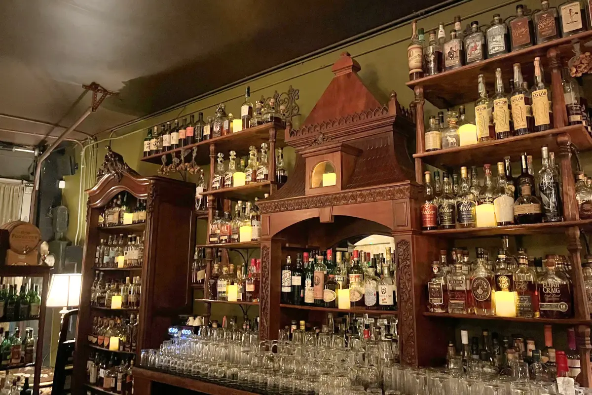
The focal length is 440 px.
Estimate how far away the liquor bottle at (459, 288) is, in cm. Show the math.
Edges: (457, 263), (459, 313)
Actual size ~ 24.7 cm
Size in pixels = sqrt((459 - 457)**2 + (313 - 263)**2) = 50 px
Distance = focal length * actual size / size in pixels = 440 * 24.7 / 50 = 217.4 cm
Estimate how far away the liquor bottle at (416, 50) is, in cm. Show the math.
Edges: (413, 20), (416, 79)
Actual size ~ 31.9 cm
Size in pixels = sqrt((416 - 413)**2 + (79 - 20)**2) = 59 px
Distance = focal length * actual size / size in pixels = 440 * 31.9 / 59 = 237.9 cm
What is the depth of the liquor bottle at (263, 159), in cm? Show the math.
Edges: (263, 142), (262, 181)
Actual size ~ 28.4 cm
Size in pixels = sqrt((263 - 262)**2 + (181 - 142)**2) = 39 px
Distance = focal length * actual size / size in pixels = 440 * 28.4 / 39 = 320.4 cm
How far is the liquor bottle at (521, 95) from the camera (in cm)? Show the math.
Edges: (517, 63), (523, 134)
Actual size ~ 33.6 cm
Size in pixels = sqrt((523 - 517)**2 + (134 - 63)**2) = 71 px
Distance = focal length * actual size / size in pixels = 440 * 33.6 / 71 = 208.2 cm
